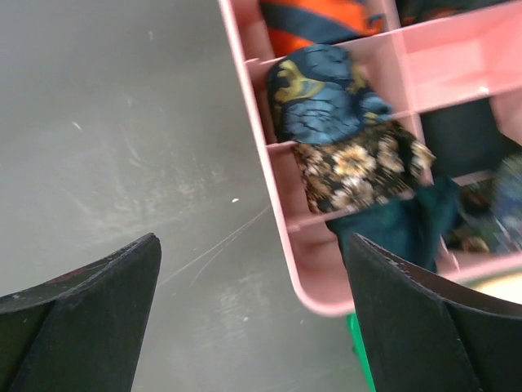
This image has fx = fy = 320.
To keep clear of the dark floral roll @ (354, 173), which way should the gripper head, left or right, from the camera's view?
left
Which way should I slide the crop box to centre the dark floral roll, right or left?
right
